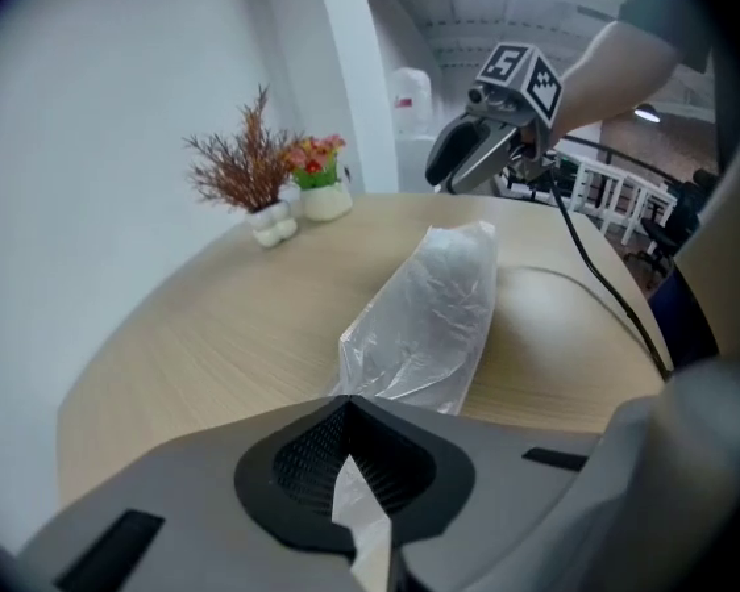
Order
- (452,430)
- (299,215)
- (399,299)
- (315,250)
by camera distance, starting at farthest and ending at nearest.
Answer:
(299,215)
(315,250)
(399,299)
(452,430)

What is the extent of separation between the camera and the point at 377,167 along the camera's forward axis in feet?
3.11

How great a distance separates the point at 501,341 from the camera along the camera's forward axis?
0.18 metres

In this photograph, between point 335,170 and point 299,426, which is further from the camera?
point 335,170

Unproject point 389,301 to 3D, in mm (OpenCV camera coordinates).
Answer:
(22, 7, 230)

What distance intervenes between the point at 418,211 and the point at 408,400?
385 mm

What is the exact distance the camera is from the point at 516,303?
8.16 inches

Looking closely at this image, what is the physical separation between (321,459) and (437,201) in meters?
0.51

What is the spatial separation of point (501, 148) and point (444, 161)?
0.256ft

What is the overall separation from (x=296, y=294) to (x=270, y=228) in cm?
19.8

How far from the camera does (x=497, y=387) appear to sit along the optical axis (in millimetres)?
149

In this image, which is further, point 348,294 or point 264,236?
point 264,236

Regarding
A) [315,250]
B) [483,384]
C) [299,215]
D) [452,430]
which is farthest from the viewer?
[299,215]

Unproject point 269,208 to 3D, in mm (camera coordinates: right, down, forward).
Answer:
(-200, -178, 351)

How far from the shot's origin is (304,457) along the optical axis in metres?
0.07

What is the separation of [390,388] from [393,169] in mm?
1311

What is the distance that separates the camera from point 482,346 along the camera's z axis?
179 mm

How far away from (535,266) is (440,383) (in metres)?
0.23

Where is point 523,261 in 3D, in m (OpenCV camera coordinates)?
(0.226, -0.051, 0.256)

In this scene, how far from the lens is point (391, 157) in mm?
1068

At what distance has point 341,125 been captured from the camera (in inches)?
27.40

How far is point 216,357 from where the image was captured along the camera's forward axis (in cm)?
20.5

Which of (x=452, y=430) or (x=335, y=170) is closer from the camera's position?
(x=452, y=430)
